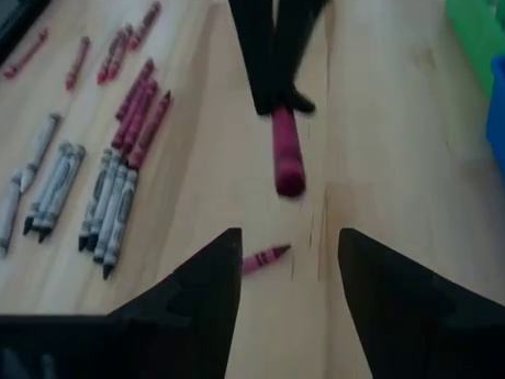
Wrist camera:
Question: If I widen the canvas only on the side opposite where the grey crayon at x=54, y=119 lies relative to the gripper, do I extend the left or right edge?
Answer: Right

Question: If someone looks at this photo as it is, which side, right or left, should they search for the magenta crayon at x=136, y=158?
Answer: Left

Question: After a left-right flip of the image, is the grey crayon at x=54, y=119 to the right or left of the magenta crayon at x=136, y=158?
Answer: Right

